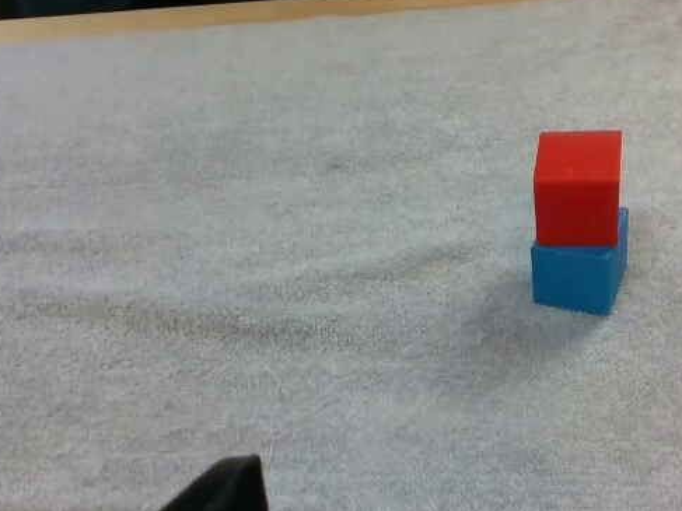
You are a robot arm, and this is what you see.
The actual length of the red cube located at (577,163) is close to 5 cm.
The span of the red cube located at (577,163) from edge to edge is 4 cm.
